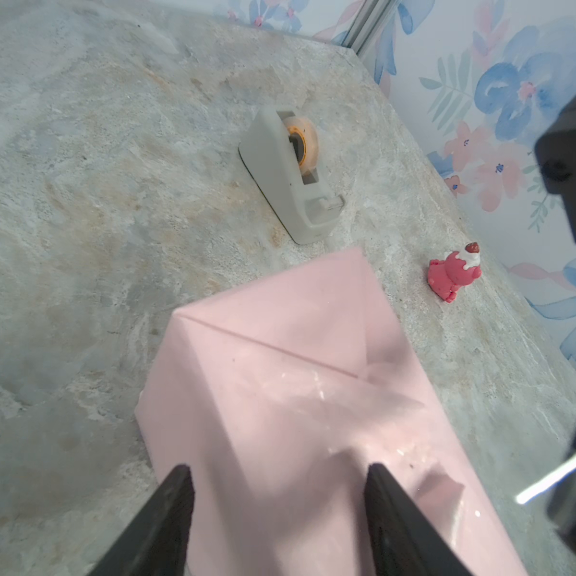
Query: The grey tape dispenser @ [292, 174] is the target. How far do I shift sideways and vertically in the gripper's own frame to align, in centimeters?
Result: Move 1 centimeter to the right and 5 centimeters up.
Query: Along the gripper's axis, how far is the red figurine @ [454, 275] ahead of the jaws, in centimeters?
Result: About 27 centimeters.
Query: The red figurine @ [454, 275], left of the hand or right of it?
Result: Right, no doubt.
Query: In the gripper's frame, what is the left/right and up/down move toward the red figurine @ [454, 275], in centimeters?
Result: The alignment correction needed for the red figurine @ [454, 275] in the end effector's frame is 19 centimeters right and 6 centimeters down.
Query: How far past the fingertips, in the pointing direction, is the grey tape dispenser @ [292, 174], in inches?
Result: Approx. 9 inches.
